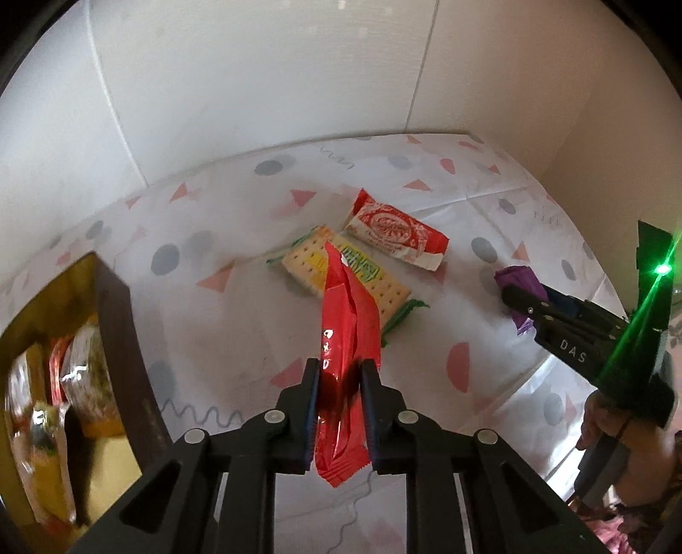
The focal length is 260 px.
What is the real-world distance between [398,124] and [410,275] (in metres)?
0.274

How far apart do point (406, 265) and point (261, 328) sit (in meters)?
0.121

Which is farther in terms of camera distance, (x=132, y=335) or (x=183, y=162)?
(x=183, y=162)

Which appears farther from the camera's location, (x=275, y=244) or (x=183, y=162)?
(x=183, y=162)

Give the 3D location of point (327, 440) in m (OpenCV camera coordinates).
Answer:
(-0.004, 0.062, 0.099)

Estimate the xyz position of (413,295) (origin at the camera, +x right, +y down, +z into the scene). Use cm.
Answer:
(5.7, 0.1, 19.2)

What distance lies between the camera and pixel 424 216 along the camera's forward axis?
0.234 metres

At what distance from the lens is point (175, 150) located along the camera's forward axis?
0.725 ft

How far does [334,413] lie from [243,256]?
14.2 cm

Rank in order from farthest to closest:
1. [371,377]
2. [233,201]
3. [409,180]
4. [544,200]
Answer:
1. [544,200]
2. [409,180]
3. [233,201]
4. [371,377]

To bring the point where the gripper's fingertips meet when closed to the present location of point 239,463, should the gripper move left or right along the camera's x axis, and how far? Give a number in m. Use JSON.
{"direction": "left", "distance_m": 0.025}

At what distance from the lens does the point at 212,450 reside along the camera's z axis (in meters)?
0.061

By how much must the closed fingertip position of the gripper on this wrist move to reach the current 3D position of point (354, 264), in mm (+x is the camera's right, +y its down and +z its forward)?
(12, -56, 49)

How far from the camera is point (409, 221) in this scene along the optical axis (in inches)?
8.10

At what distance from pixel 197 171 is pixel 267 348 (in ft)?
0.739

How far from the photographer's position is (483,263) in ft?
0.709

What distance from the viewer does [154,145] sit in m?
0.200

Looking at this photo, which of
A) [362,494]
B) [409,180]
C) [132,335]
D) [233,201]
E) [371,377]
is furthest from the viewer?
[409,180]

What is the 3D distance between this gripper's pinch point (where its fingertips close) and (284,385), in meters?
0.045

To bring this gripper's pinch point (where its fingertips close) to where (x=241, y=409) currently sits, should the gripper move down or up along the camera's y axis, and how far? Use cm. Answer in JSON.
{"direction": "down", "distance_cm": 3.6}

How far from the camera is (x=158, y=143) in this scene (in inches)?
7.92

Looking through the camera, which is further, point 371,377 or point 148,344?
point 148,344

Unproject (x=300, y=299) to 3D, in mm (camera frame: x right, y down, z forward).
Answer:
(-26, 4, 182)

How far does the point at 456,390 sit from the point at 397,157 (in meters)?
0.263

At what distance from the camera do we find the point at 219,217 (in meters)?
0.211

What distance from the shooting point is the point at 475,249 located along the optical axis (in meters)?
0.223

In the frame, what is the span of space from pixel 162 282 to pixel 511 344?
29.1cm
